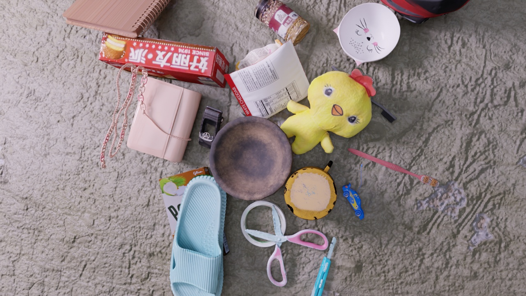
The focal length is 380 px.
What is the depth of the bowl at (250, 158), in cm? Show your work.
Edges: (250, 115), (250, 200)
True span parallel to the image plane ≈ 16.7 cm
Span in pixels = 200 − 115 = 85 px
Distance = focal length × true span / span in pixels = 380 × 16.7 / 85 = 74.7 cm
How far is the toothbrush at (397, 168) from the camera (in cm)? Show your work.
Edges: (348, 150), (438, 184)
True span parallel to the image plane ≈ 19.1 cm
Span in pixels = √((438 − 348)² + (184 − 150)²) = 96 px
Distance = focal length × true span / span in pixels = 380 × 19.1 / 96 = 75.6 cm
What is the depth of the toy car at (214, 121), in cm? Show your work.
Edges: (216, 108), (203, 146)
True span parallel to the image plane ≈ 8.2 cm
Span in pixels = √((216 − 203)² + (146 − 108)²) = 40 px
Distance = focal length × true span / span in pixels = 380 × 8.2 / 40 = 77.9 cm
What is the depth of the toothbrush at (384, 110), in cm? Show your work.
Edges: (333, 66), (393, 121)
True span parallel to the image plane ≈ 16.5 cm
Span in pixels = √((393 − 333)² + (121 − 66)²) = 81 px
Distance = focal length × true span / span in pixels = 380 × 16.5 / 81 = 77.4 cm
